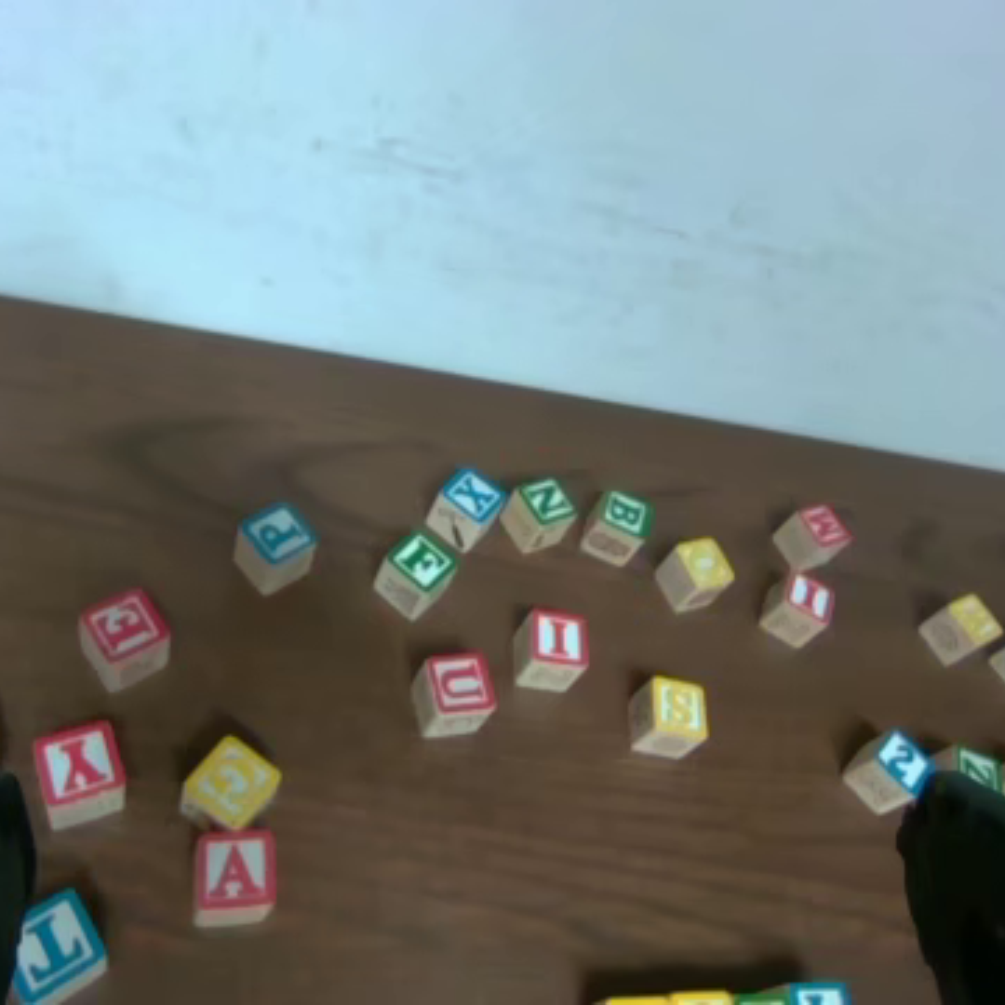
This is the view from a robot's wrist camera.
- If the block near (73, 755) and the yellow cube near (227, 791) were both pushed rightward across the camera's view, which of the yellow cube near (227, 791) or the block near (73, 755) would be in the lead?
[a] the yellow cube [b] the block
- a
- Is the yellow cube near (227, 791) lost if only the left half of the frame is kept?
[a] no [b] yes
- a
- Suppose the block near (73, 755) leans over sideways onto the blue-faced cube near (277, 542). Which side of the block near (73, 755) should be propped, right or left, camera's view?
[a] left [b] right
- b
